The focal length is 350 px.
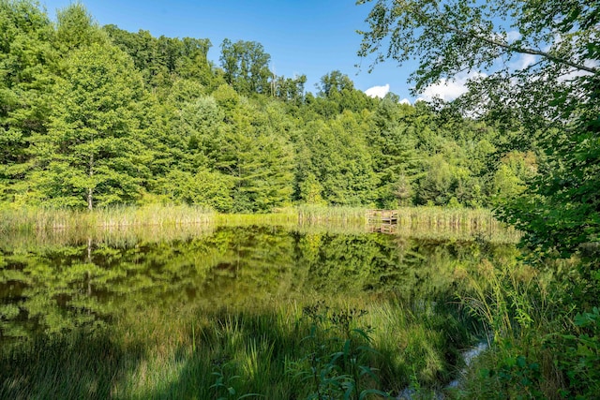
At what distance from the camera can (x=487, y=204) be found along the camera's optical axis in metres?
29.6

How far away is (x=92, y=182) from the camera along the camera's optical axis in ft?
59.0

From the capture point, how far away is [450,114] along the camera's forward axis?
645 centimetres

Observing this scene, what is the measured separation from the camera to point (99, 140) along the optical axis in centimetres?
1880

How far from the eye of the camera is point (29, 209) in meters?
15.3

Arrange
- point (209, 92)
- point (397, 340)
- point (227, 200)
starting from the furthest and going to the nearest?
1. point (209, 92)
2. point (227, 200)
3. point (397, 340)

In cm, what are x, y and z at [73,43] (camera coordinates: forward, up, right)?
(2516, 1132, -1638)

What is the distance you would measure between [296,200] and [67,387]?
37050mm

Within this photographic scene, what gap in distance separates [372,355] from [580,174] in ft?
8.05

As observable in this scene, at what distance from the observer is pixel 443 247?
13.8 m

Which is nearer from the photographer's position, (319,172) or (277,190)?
(277,190)

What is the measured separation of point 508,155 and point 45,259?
11.0 m

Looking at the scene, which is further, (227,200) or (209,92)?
(209,92)

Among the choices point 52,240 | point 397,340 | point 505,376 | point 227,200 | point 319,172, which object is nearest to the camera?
point 505,376

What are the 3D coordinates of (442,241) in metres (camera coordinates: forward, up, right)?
(16.03, -1.90, 6.59)

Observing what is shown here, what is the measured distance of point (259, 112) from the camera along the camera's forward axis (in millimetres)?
44156

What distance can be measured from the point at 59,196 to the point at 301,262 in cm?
1495

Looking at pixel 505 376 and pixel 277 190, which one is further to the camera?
pixel 277 190

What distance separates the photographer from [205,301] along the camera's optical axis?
6.27 meters

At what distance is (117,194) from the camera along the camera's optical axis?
2105 centimetres

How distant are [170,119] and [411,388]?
34573mm

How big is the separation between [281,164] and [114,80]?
18258mm

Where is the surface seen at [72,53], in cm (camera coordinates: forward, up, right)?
(2194, 923, -1434)
